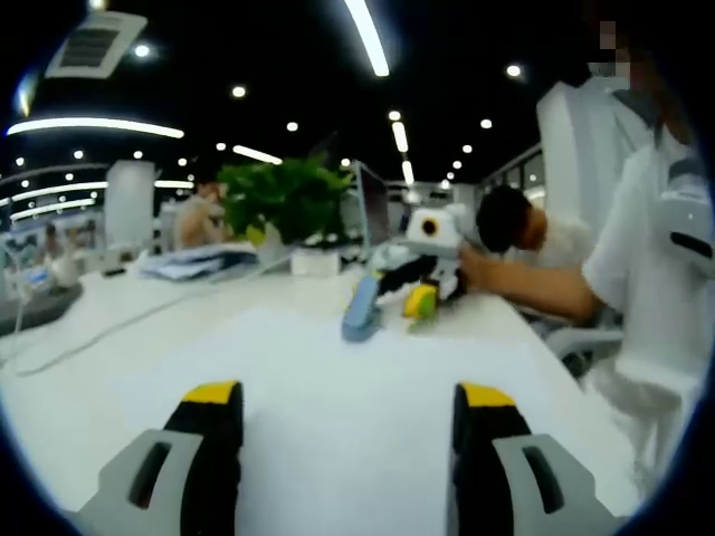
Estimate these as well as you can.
**Camera-to-surface at [422, 449] range?**
The estimated depth of the surface at [422, 449] from the camera is 9.7cm.

**Camera-to-surface at [474, 352] range?**
The estimated depth of the surface at [474, 352] from the camera is 19.3cm.

**Camera-to-surface at [410, 254] range?**
The estimated depth of the surface at [410, 254] from the camera is 34.3cm.

**Camera-to-surface at [184, 188] range?**
The estimated depth of the surface at [184, 188] from the camera is 418.7cm.

**Camera-to-surface at [277, 340] range?**
The estimated depth of the surface at [277, 340] from the camera is 21.4cm.

**Camera-to-surface at [422, 394] range?**
The estimated depth of the surface at [422, 394] from the camera is 14.3cm.

